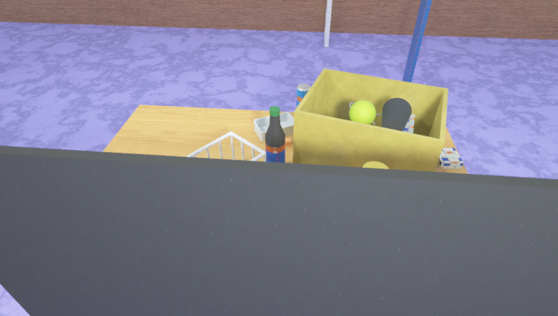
Say the depth of the box seen at 450,159. Use mm. A rough figure will do. Answer in JSON. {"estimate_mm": 1125}
From where this photo was taken, how far away is the cup seen at 395,114, in mm? A rough figure will do. Answer in JSON. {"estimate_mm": 975}
how far apart the box seen at 450,159 and the cup seen at 395,114
Use mm. A rough figure will do. Answer in JSON. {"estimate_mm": 299}
What distance separates the bottle seen at 275,137 from the camera, in mm? A rough figure will do. Answer in JSON. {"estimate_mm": 1017}
